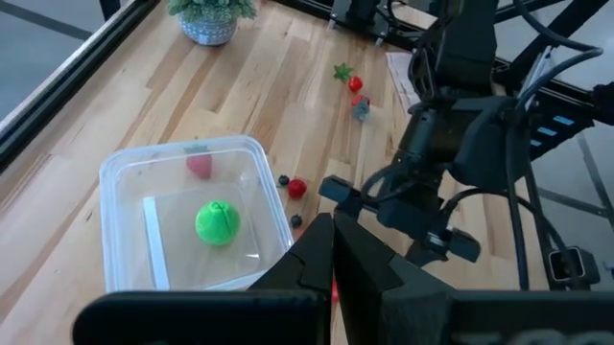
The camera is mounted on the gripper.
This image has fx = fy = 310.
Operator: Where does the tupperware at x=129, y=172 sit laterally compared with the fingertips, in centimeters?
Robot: Looks like 23.3 cm to the left.
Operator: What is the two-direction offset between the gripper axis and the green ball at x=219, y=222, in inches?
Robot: It's 4.5 in to the left and 4.5 in down.
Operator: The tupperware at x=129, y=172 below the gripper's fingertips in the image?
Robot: No.
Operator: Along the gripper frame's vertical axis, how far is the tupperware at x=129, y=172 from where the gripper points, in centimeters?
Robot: You'd move 7.0 cm down.
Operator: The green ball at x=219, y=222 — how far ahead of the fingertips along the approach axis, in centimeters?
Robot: Roughly 21.6 cm ahead of the tips.
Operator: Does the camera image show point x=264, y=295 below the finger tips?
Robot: Yes.
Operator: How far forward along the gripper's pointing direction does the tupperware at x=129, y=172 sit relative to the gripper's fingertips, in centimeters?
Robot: Still 26.1 cm.
